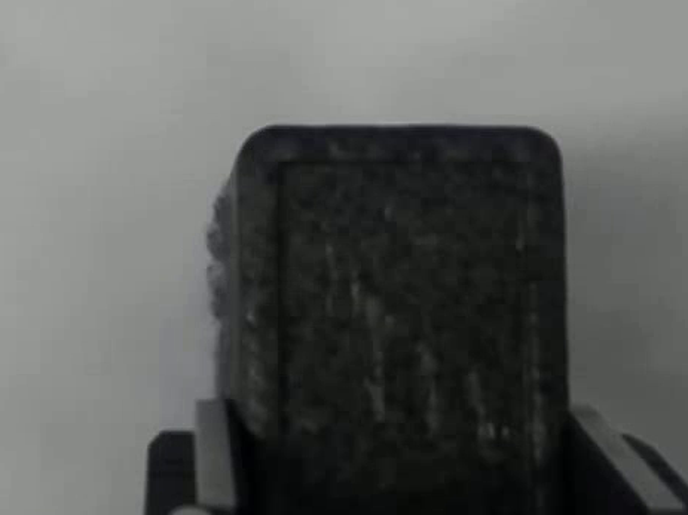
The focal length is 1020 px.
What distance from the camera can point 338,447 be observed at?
0.15 m

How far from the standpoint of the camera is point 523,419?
6.31 inches

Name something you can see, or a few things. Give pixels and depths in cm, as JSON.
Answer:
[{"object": "black whiteboard eraser", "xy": [415, 282], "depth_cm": 16.1}]

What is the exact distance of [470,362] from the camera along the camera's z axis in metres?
0.16

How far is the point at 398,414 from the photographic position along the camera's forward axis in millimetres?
158

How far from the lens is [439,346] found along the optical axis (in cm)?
16.0

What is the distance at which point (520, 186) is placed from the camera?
0.17 meters

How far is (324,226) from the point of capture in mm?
160

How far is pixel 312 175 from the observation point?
16.2 centimetres

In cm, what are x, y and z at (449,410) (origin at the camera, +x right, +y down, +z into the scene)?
(1.6, 2.4, 15.9)

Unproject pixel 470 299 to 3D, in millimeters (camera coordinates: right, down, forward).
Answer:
(19, 7, 162)

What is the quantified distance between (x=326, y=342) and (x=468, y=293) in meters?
0.02
